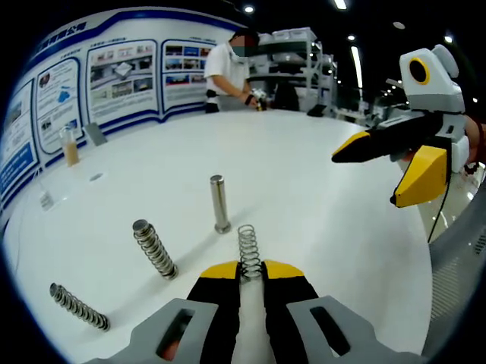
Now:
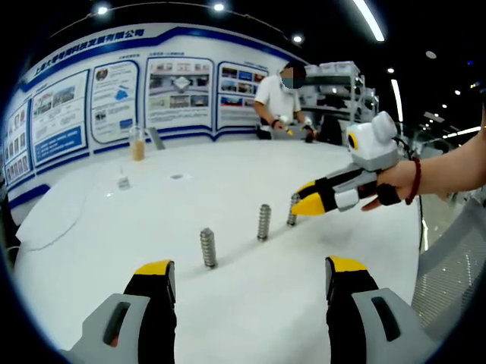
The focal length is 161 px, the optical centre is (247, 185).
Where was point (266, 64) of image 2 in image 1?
[214, 37]
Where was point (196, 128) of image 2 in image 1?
[142, 114]
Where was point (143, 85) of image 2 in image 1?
[85, 80]
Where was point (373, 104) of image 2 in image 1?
[330, 71]
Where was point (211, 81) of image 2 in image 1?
[154, 62]
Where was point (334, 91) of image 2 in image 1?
[288, 59]
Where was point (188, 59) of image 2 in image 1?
[130, 43]
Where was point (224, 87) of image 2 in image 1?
[168, 66]
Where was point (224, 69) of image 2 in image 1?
[168, 47]
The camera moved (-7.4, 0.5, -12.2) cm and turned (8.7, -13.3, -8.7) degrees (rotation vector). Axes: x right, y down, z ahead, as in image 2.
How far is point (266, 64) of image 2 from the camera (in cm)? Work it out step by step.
Same point in image 1: (214, 37)
Lens distortion: too large to triangulate
Estimated depth ≈ 224.2 cm
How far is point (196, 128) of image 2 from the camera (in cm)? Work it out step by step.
Same point in image 1: (142, 114)
Lens distortion: too large to triangulate
Estimated depth ≈ 207.0 cm
